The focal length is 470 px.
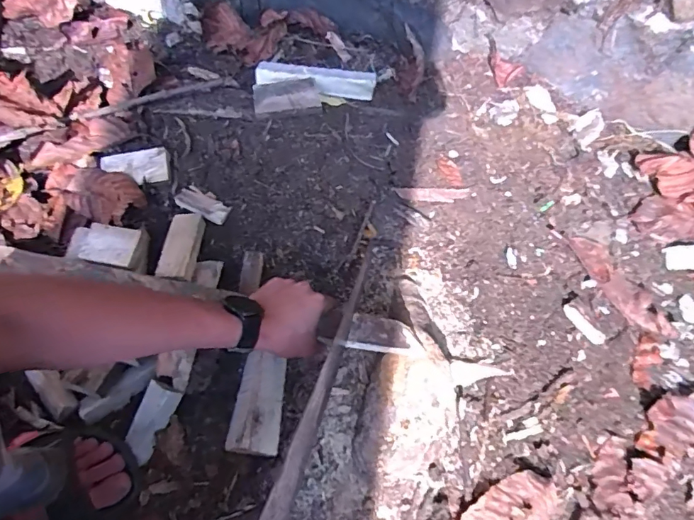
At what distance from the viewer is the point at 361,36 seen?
807 millimetres

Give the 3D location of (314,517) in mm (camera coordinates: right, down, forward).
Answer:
(-38, 301, 551)

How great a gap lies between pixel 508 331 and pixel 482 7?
465mm

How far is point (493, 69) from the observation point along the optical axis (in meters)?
0.724

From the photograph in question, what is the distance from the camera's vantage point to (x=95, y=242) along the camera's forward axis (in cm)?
63.1

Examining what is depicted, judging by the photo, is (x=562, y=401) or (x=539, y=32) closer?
(x=562, y=401)

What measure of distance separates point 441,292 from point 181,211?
392 mm

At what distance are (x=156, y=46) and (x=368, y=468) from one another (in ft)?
2.426

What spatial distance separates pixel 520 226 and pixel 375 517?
1.455 ft

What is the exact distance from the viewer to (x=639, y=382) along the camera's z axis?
0.621m

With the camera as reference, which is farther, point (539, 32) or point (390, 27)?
point (390, 27)

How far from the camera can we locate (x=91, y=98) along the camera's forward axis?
0.738 meters

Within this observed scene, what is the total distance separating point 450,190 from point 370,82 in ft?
0.735

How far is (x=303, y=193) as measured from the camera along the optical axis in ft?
2.332

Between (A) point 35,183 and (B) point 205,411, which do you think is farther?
(A) point 35,183

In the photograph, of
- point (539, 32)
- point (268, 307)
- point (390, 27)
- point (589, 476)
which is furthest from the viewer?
point (390, 27)

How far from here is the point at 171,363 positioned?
1.907 feet

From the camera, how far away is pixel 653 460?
0.584 metres

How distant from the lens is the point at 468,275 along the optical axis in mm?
672

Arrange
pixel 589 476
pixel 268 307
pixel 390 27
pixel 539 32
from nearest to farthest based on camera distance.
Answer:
pixel 268 307
pixel 589 476
pixel 539 32
pixel 390 27

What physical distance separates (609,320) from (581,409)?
0.135 m

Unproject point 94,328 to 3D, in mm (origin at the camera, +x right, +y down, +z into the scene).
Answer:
(-209, 56, 388)

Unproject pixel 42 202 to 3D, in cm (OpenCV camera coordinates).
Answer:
(-45.3, -8.5, 69.6)
